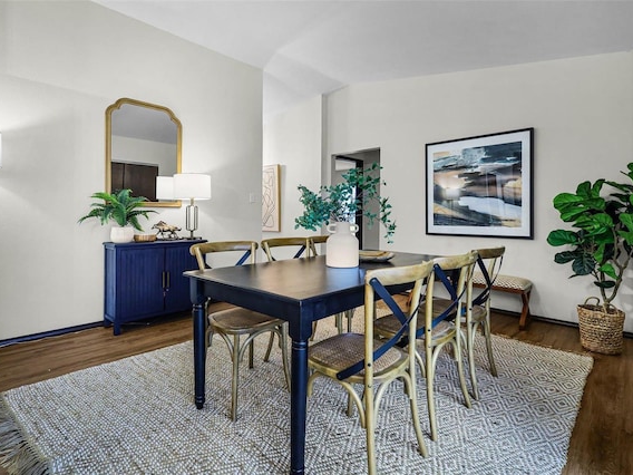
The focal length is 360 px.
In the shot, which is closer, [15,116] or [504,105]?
[15,116]

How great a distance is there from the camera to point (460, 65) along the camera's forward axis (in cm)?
397

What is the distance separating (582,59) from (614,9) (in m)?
0.65

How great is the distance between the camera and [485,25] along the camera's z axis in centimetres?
320

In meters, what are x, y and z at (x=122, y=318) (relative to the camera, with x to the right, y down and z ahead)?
(-1.67, 0.69, 3.03)

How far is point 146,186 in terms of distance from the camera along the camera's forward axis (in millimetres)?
3518

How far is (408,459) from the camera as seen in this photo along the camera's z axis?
1.50 meters

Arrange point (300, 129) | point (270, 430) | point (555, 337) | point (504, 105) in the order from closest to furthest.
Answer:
point (270, 430) → point (555, 337) → point (504, 105) → point (300, 129)

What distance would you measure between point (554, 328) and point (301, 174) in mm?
3783

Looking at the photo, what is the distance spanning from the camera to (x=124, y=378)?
2.19 meters

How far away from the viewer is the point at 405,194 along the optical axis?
4.63 meters

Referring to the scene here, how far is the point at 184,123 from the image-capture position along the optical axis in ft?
12.6

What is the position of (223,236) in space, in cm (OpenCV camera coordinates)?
(-111, -1, 423)

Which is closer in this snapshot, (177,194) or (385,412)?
(385,412)

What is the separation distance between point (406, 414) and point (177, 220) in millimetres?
2955

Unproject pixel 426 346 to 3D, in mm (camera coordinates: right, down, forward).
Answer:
(507, 503, 1685)

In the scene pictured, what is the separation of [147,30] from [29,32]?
102 cm

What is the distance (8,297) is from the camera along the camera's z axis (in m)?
2.73

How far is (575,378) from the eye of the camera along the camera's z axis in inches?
91.9

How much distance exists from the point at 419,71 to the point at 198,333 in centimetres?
393

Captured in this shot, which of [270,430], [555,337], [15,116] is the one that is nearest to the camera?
[270,430]

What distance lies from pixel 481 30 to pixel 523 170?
139 cm

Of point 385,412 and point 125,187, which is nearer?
point 385,412
